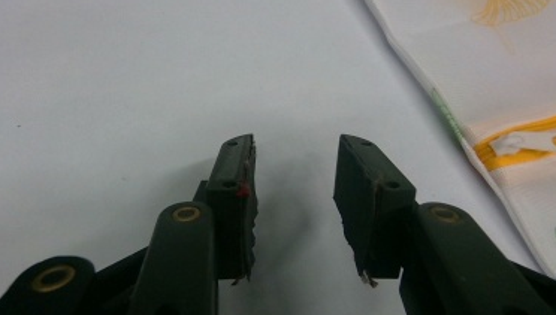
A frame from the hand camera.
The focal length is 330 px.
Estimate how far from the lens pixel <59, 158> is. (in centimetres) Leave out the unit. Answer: 13
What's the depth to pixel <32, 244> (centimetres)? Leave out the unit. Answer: 11
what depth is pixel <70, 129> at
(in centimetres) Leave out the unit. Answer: 13
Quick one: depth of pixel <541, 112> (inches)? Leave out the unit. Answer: 6
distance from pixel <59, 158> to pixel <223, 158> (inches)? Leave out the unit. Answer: 3
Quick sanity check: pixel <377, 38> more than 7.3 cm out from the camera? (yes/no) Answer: yes
